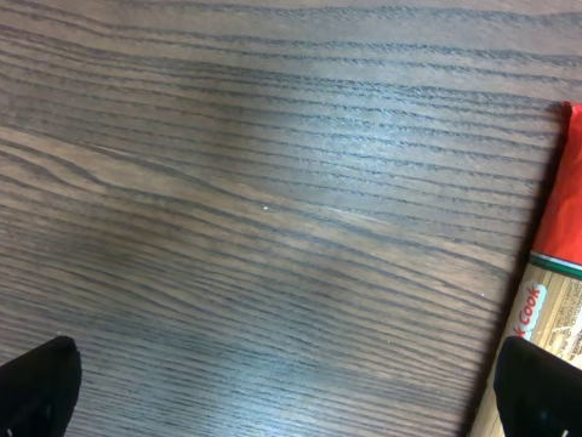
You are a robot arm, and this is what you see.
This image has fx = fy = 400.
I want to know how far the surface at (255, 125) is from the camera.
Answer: Around 16.8 cm
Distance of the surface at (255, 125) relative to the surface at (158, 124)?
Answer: Around 4.1 cm
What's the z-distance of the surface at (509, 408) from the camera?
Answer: Around 8.6 cm
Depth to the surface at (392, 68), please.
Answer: Around 16.8 cm
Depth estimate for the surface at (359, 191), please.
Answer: Around 17.5 cm
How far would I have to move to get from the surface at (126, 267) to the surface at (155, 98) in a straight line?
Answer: Around 7.5 cm
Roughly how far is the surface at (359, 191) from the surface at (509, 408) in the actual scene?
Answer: Around 10.5 cm
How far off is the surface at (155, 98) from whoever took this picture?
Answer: Around 16.4 cm
